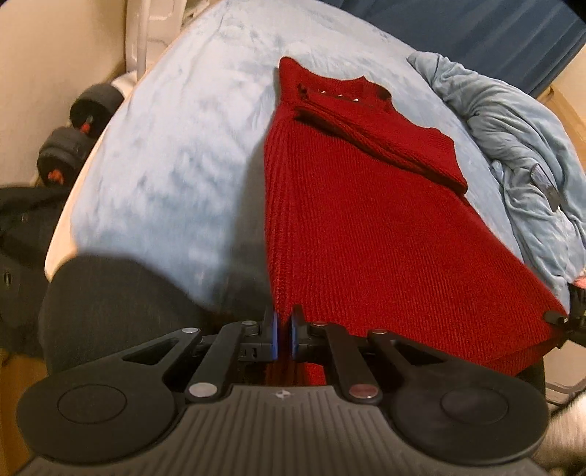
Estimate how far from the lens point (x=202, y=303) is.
around 0.253 meters
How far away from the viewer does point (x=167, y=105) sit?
around 0.341 meters
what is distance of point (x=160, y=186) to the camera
around 0.283 meters
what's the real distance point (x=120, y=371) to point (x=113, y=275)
around 0.174 meters
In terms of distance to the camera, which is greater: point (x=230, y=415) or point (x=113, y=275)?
point (x=113, y=275)
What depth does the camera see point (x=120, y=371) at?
around 0.060 meters
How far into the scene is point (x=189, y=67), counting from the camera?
around 0.398 meters
